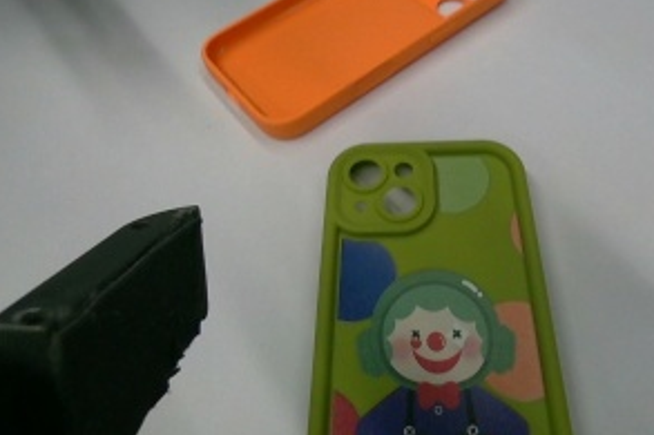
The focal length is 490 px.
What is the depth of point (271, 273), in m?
0.179
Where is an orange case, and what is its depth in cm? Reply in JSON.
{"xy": [300, 59], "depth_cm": 23.6}
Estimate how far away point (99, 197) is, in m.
0.201
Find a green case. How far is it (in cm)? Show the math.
Pixel: (436, 366)
Opposite edges: (320, 296), (545, 296)
Apparent size = 545 − 320 = 225 px
Real size ≈ 7.4 cm
Depth = focal length × real size / apparent size = 490 × 7.4 / 225 = 16.1 cm
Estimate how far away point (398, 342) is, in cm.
15.3
